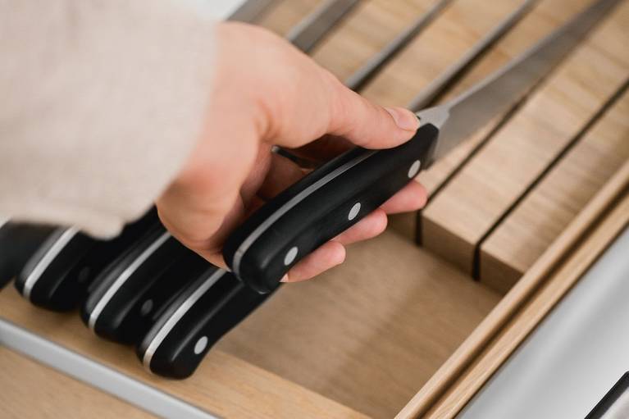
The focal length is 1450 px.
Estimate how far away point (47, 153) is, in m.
0.546
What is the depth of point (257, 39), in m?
0.579
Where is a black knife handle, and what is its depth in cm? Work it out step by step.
Pixel: (321, 207)
Endpoints: (231, 268), (438, 130)
Size in the image = sqrt((438 - 231)**2 + (268 - 130)**2) = 249 px
Real size ~ 11.0 cm
Distance from the camera = focal length * real size / size in the image = 1450 * 11.0 / 249 = 64.1 cm
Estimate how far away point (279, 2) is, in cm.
79.6
